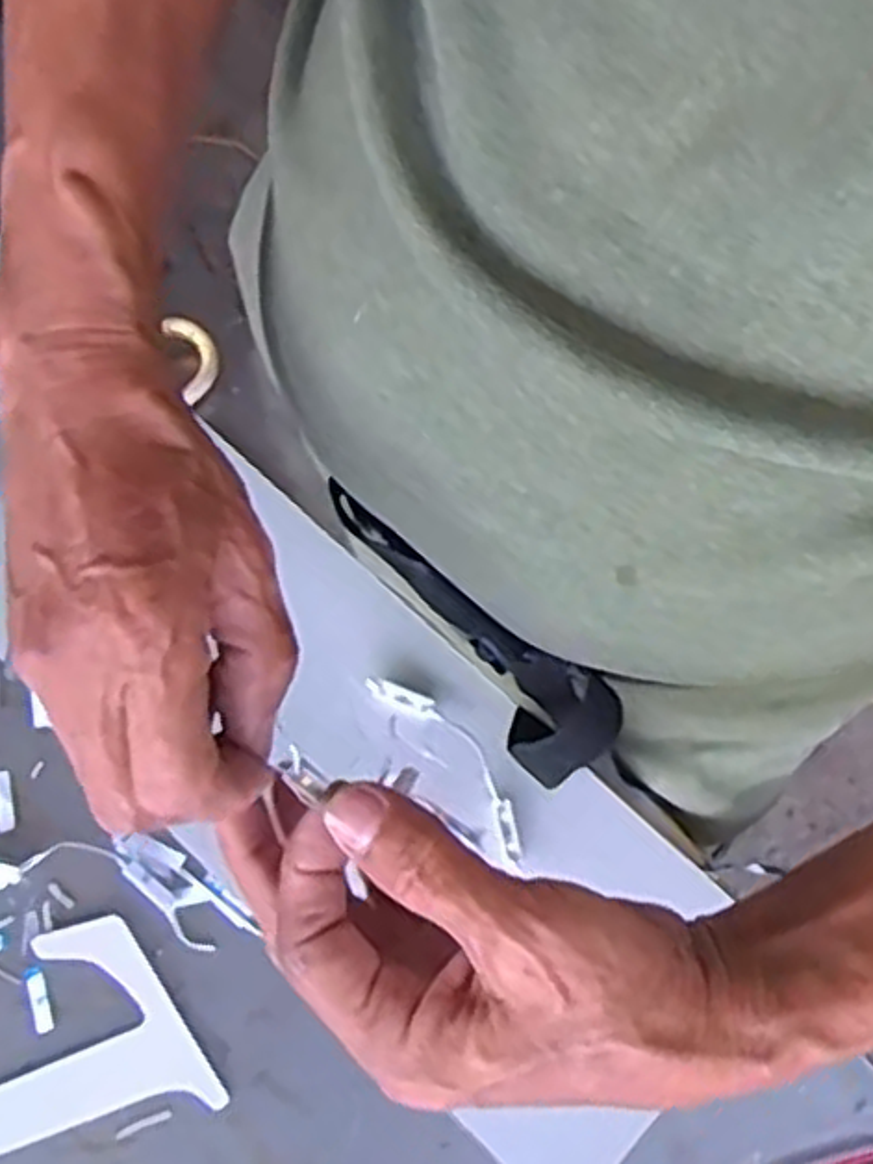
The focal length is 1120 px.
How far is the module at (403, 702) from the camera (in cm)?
47.8
